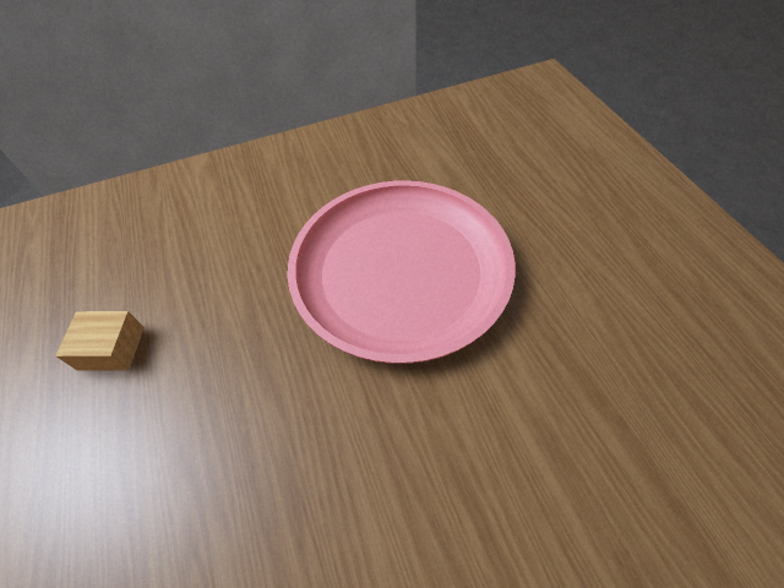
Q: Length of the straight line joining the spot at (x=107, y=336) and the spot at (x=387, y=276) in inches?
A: 6.2
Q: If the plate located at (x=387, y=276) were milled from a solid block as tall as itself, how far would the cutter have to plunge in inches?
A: 0.4
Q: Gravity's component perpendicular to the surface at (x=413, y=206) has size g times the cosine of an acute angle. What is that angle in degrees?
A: 22
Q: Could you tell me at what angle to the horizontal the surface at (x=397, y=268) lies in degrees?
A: 0
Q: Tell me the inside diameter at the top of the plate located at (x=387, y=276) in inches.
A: 5.0
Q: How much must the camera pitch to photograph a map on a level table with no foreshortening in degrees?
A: 34
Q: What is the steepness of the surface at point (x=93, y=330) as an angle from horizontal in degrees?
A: 0
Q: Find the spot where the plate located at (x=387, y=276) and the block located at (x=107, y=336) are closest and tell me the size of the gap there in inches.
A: 3.5
